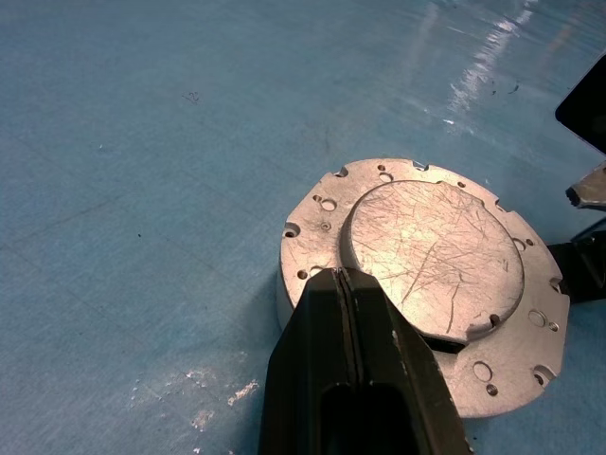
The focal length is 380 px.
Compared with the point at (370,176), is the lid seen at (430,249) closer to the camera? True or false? True.
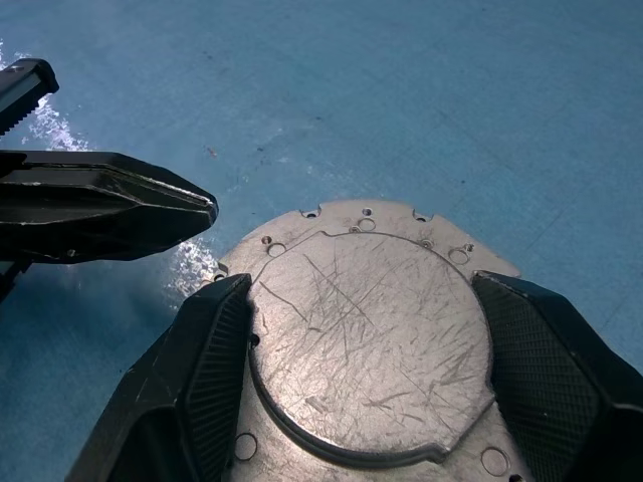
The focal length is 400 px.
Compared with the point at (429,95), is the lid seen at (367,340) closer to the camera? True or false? True.
